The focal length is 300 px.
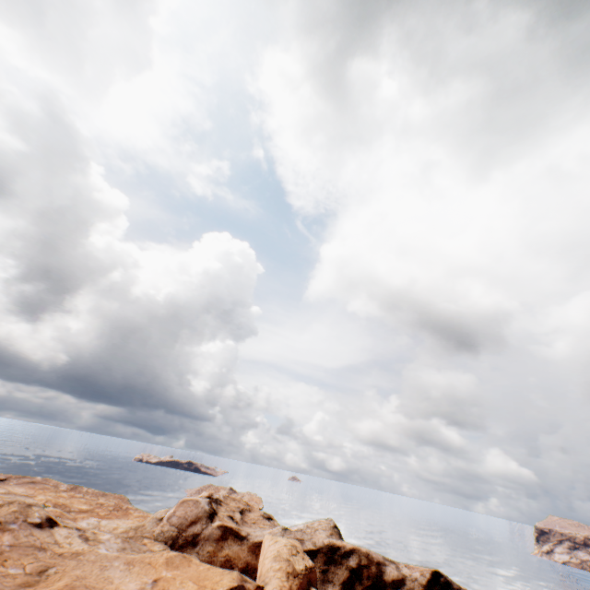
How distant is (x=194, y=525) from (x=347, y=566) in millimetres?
19159

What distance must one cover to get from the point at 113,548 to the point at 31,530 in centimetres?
726

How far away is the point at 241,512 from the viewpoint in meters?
52.7

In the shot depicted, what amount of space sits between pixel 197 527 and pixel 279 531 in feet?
34.0

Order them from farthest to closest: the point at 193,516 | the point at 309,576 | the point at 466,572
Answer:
the point at 466,572 > the point at 193,516 > the point at 309,576

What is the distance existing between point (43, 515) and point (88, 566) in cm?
705

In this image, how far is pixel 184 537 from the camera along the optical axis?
36281 millimetres

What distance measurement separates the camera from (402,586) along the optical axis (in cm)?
3347

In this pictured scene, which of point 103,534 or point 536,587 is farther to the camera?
point 536,587

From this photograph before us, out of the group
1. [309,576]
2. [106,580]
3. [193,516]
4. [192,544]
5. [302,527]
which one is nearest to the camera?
[106,580]

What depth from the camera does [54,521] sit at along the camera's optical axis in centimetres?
2578

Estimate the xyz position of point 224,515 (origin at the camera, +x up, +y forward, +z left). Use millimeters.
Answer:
(-31294, 41812, 9996)

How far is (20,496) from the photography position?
26.5 meters

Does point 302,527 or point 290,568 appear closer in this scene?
point 290,568

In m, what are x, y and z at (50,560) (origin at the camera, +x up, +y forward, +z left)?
(-19.26, 21.44, 17.79)

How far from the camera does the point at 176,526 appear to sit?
122 feet

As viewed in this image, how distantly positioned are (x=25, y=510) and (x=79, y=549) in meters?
5.66

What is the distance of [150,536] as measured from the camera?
1439 inches

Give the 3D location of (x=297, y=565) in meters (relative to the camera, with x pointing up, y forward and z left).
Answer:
(-26.11, 28.47, -0.22)

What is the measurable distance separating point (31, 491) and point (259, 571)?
34.4 metres

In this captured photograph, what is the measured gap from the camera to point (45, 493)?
40625mm

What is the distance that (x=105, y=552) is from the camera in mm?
24875

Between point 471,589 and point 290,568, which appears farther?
point 471,589
